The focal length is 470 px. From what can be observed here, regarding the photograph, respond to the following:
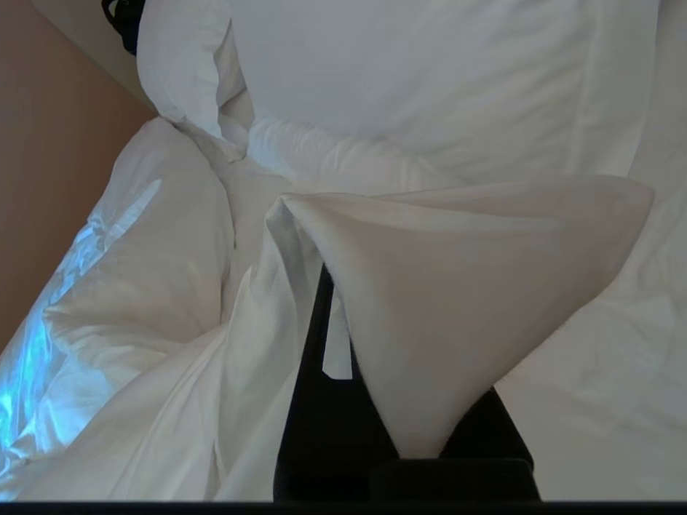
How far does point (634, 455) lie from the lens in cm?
35.5

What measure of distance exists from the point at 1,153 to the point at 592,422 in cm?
233.1

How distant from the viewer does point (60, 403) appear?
80.1cm

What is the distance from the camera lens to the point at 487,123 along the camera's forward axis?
45.1 centimetres

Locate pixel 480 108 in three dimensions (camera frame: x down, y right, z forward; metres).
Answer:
(-0.141, 0.130, 0.447)

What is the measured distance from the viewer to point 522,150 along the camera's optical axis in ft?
1.462

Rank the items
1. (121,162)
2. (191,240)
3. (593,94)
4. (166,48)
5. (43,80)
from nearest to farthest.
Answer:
1. (593,94)
2. (191,240)
3. (166,48)
4. (121,162)
5. (43,80)

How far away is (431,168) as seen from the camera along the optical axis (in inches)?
20.65

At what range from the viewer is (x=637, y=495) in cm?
34.4

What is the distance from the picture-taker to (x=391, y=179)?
0.571m

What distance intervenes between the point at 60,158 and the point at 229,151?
141.4cm

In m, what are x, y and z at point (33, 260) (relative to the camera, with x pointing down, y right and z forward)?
(0.012, -1.420, 2.129)

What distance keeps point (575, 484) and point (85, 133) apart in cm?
231.0

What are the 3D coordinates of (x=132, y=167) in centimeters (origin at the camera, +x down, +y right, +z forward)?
(-27.8, -65.3, 144.9)

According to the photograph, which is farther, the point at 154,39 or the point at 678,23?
the point at 154,39

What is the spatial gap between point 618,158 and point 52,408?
0.923 m

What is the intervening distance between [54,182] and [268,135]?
1.670 meters

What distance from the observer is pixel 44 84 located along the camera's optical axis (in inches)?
77.14

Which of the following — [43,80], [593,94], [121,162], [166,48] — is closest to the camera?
[593,94]

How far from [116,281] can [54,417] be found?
25.8 centimetres

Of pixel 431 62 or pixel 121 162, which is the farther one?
pixel 121 162

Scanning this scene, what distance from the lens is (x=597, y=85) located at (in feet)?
1.301

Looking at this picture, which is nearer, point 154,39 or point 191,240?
point 191,240
